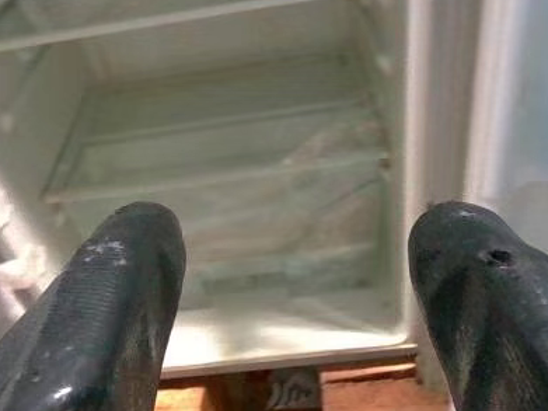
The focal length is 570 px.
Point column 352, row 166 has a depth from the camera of 23 in.
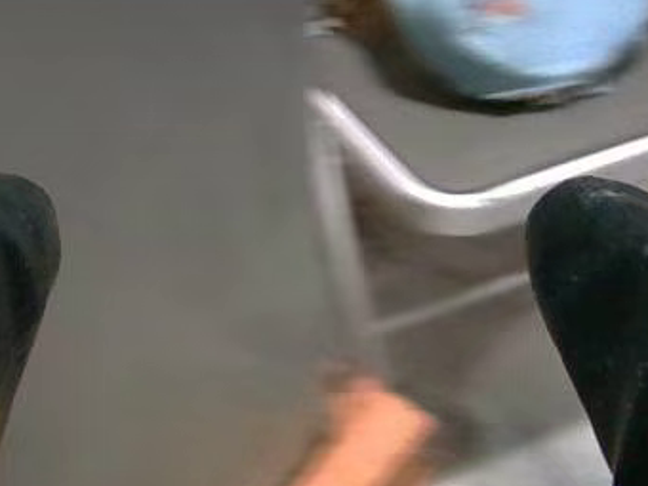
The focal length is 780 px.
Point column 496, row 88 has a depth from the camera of 31 in.
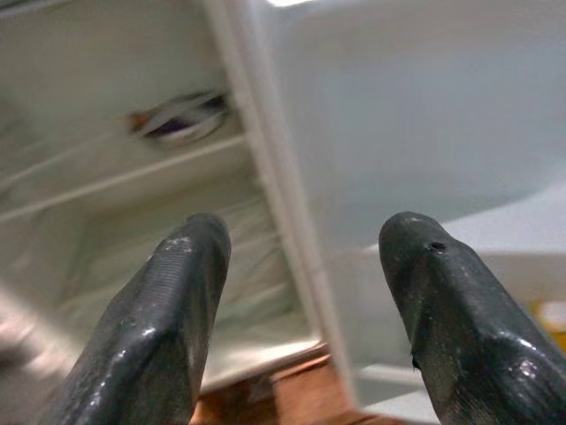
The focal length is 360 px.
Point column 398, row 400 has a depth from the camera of 20 in.
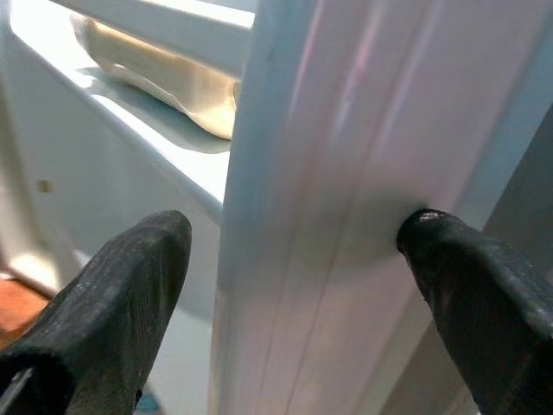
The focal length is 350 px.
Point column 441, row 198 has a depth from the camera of 4 in.
